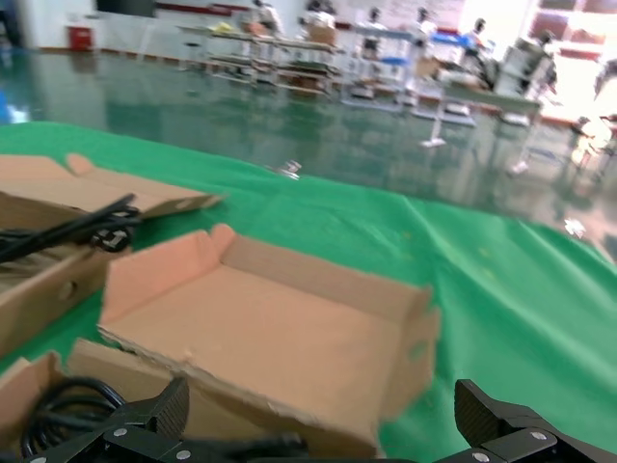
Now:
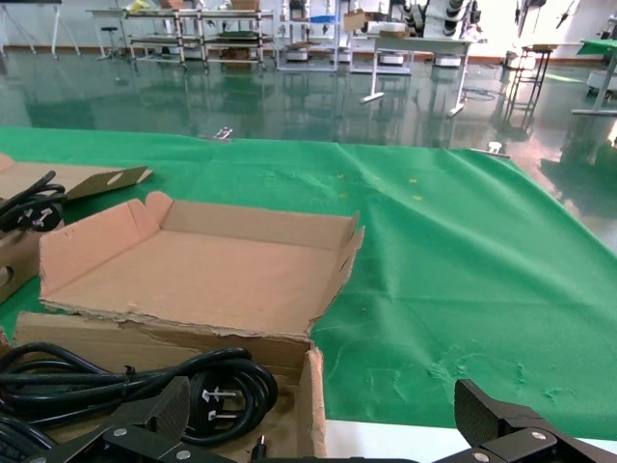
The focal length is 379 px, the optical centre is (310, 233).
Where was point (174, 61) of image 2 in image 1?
[245, 81]
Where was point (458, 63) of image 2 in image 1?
[526, 122]
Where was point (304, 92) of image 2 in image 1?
[363, 127]
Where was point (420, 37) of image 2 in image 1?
[491, 91]
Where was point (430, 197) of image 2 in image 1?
[502, 275]
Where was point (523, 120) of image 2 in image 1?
[588, 189]
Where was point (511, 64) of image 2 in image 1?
[582, 129]
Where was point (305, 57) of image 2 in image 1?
[370, 94]
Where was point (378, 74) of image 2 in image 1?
[441, 121]
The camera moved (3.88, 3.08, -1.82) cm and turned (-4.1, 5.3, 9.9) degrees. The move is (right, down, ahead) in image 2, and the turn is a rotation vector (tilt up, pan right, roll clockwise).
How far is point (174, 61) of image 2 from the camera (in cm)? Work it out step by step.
In image 1: (245, 81)
Lens distortion: small
Corrected for the turn = (245, 81) rotated by (4.1, -5.3, -9.9) degrees = (176, 62)
Parallax in x = 176 − 174 = 2 px, too small to triangulate
Depth ≈ 474.0 cm
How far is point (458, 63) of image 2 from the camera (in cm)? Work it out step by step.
In image 1: (526, 122)
Lens distortion: small
Corrected for the turn = (526, 122) rotated by (4.1, -5.3, -9.9) degrees = (463, 65)
Parallax in x = 463 − 458 = 5 px, too small to triangulate
Depth ≈ 425.0 cm
